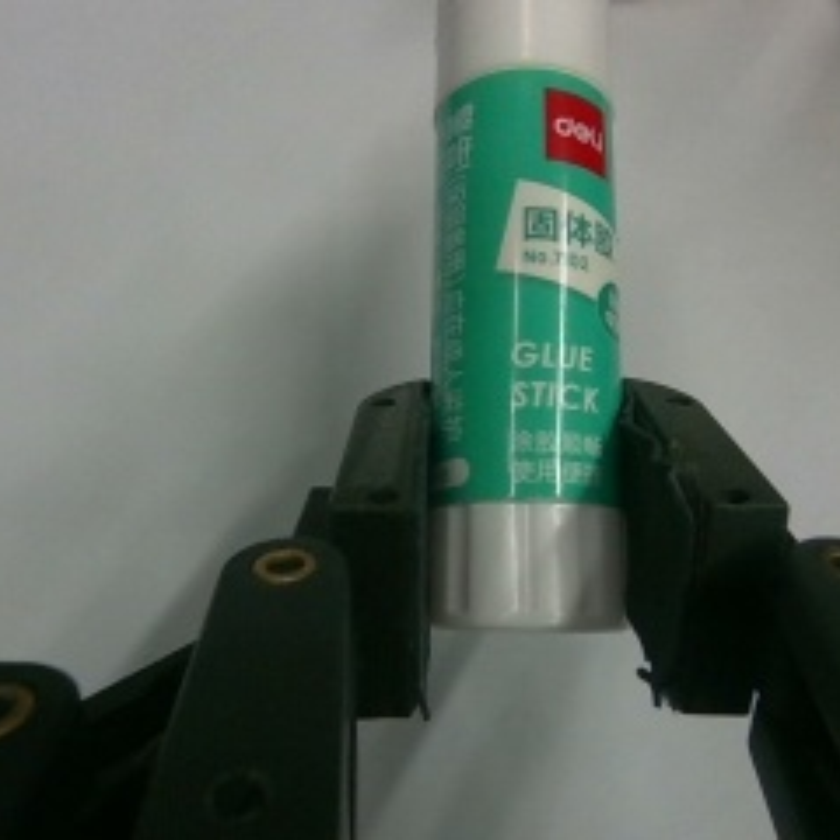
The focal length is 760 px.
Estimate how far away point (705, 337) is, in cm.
16.9
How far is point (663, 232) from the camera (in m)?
0.18
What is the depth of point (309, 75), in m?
0.19
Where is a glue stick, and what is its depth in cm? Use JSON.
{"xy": [526, 344], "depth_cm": 8.0}
